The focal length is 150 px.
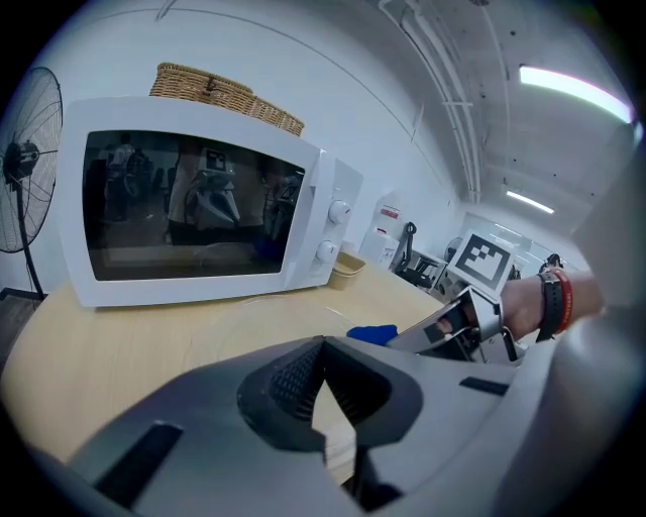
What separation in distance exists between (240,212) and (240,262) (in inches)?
2.75

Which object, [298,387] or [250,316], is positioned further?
[250,316]

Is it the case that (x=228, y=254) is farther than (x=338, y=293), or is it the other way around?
(x=338, y=293)

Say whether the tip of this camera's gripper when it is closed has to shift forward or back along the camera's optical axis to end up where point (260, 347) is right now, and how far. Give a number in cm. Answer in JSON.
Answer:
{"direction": "forward", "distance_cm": 5.7}

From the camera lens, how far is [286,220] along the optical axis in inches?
8.56

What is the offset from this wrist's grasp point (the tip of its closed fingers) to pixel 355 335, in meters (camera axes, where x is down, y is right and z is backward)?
(0.045, 0.035, -0.077)

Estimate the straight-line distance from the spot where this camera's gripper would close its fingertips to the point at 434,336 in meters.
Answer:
0.122

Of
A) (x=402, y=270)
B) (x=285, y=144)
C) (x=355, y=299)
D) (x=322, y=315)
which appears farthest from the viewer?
(x=402, y=270)

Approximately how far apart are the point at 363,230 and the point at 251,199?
1.634 metres

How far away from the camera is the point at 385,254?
163.2 cm

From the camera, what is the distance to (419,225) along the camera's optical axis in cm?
244.2

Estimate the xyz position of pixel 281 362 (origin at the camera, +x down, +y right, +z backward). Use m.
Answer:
(0.049, -0.021, -0.065)

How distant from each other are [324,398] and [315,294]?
0.206 m

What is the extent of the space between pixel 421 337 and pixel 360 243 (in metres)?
1.670

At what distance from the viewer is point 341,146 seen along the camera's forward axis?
43.70 inches

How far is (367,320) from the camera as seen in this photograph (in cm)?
28.6

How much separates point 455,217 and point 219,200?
571.0 cm

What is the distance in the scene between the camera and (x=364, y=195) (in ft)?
4.839

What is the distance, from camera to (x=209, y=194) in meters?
0.141

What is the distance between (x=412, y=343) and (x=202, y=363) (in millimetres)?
231

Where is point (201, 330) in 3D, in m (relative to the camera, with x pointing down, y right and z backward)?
(0.088, -0.154, -0.153)

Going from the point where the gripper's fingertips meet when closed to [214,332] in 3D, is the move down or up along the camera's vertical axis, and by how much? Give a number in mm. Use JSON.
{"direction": "down", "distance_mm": 37}

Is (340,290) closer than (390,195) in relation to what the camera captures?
Yes

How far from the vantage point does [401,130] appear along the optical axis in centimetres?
136.8

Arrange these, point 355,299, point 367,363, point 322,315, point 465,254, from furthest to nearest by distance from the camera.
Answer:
point 355,299, point 322,315, point 465,254, point 367,363

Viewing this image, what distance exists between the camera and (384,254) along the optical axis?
5.307 feet

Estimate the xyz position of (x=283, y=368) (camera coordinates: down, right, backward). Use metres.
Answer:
(0.050, -0.019, -0.061)
